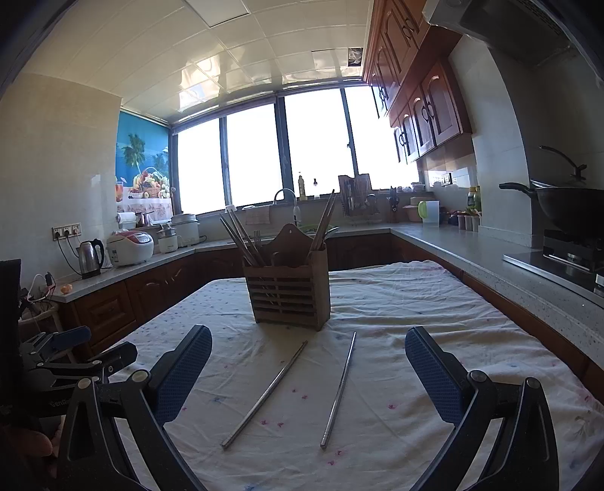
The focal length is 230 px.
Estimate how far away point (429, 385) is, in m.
0.08
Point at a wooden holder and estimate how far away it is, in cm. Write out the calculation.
Position in the image: (284, 294)
Edge pixels: (251, 305), (329, 286)
Size in pixels = sqrt((329 - 251)**2 + (305 - 286)**2) = 80 px
Physical size ~ 15.5 cm
Depth = focal length * physical size / size in pixels = 230 * 15.5 / 80 = 44.6 cm
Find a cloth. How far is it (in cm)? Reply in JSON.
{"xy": [389, 432], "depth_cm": 16.4}
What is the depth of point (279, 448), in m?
0.16
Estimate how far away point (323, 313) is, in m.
0.41
